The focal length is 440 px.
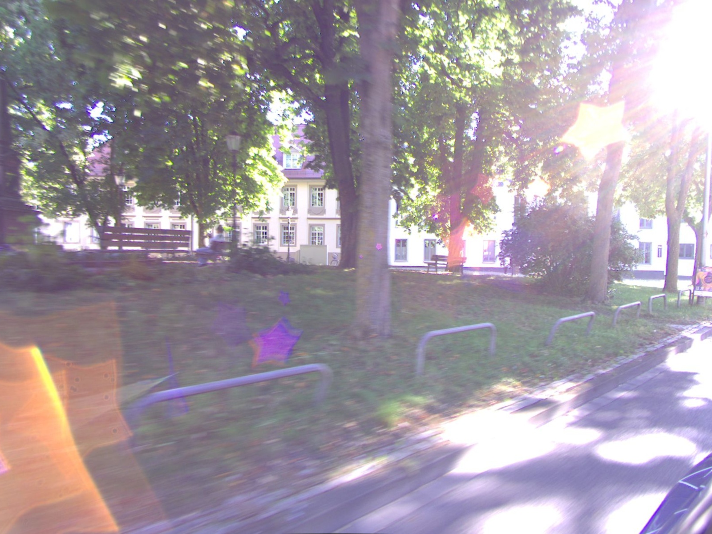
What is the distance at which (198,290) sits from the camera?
22.3ft

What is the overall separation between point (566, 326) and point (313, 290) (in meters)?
4.77

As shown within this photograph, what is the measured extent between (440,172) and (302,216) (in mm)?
17040

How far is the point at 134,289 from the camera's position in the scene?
254 inches

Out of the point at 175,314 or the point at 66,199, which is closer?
the point at 175,314

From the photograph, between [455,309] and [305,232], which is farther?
[305,232]

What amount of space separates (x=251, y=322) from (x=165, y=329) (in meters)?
1.10

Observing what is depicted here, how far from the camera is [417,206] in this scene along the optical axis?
25.8 meters

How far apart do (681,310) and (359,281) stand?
9673 mm

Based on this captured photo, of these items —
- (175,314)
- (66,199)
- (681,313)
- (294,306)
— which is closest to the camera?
(175,314)

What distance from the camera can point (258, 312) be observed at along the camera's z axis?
6356 mm

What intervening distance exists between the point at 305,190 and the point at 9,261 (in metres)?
33.6

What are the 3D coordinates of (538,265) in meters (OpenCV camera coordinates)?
(5.66, -0.04, 13.96)

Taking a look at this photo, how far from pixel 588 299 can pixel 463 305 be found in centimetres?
452

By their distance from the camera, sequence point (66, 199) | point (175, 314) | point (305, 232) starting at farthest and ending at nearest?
point (305, 232)
point (66, 199)
point (175, 314)

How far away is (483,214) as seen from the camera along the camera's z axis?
80.6ft

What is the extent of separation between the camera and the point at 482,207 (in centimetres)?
2499

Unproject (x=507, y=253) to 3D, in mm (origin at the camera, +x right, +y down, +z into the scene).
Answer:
(4984, -413, 14732)

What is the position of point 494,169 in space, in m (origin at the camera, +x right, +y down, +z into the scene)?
(7.86, -5.35, 25.43)

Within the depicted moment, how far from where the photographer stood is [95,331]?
4728 millimetres

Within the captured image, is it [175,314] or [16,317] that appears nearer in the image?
[16,317]

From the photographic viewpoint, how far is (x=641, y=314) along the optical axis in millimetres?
9935

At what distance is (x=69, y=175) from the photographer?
71.5ft
